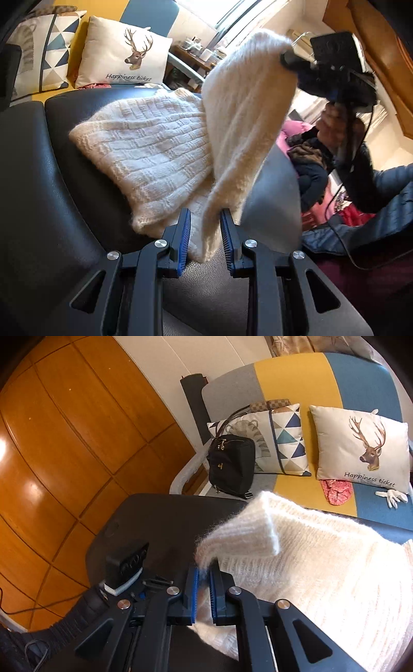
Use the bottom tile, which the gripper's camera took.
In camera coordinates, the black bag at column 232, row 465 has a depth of 26.1 in.
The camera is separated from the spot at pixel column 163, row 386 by 37.0 in.
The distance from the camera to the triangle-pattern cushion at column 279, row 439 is 21.5 in.
